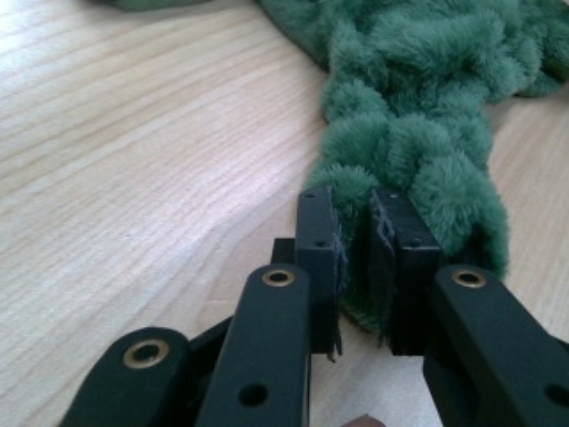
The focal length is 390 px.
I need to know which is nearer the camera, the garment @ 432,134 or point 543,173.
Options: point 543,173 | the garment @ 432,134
the garment @ 432,134

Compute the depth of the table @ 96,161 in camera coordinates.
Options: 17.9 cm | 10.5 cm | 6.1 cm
10.5 cm

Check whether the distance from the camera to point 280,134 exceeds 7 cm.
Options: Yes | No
Yes

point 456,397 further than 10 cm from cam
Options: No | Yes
No

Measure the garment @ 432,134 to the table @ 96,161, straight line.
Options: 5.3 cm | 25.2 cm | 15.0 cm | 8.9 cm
8.9 cm

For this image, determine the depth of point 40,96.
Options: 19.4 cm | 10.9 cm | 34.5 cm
10.9 cm

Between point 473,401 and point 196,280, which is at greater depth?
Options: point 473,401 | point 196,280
point 196,280

